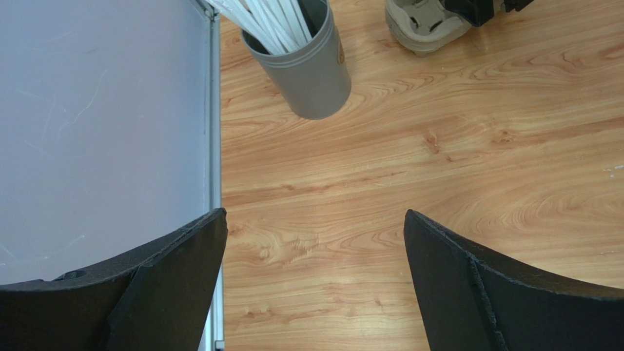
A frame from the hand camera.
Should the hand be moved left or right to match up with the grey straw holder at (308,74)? left
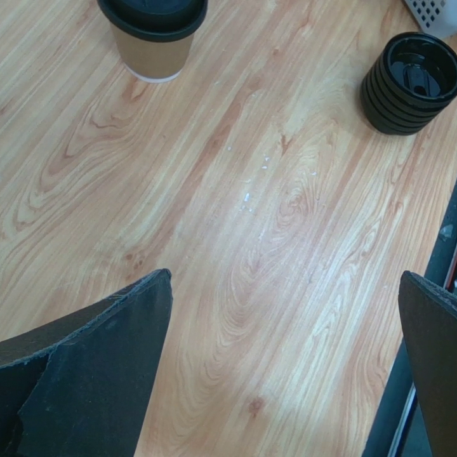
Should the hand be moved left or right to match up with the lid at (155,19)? left
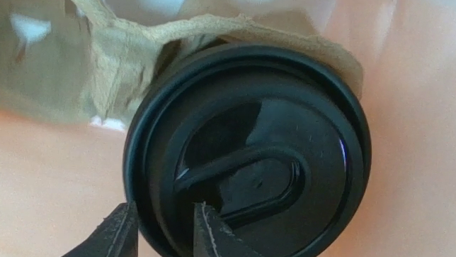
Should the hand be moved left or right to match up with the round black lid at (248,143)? right
